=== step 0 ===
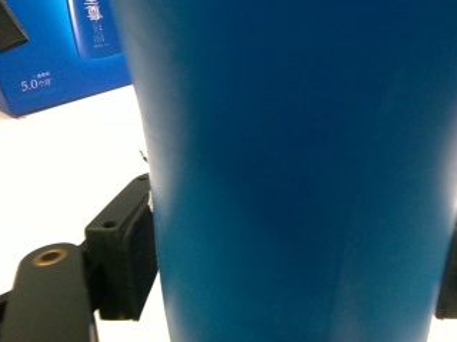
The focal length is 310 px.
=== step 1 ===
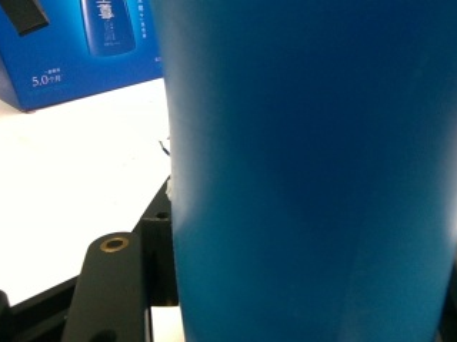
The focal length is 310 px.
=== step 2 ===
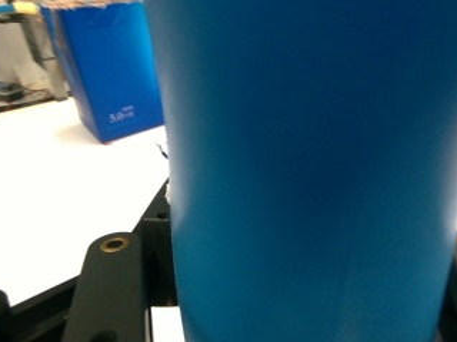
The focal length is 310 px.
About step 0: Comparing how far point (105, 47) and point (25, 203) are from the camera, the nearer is point (25, 203).
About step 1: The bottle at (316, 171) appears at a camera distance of 1.5 inches.
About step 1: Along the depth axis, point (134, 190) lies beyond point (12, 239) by 1.5 inches.
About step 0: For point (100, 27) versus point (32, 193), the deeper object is point (100, 27).
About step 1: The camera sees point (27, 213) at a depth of 8.4 inches.
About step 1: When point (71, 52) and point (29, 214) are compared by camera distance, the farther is point (71, 52).
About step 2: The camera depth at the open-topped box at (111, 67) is 15.7 inches.
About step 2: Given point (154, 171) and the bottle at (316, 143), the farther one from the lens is point (154, 171).
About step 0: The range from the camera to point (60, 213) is 8.5 inches.
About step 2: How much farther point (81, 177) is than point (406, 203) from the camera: 12.7 inches.
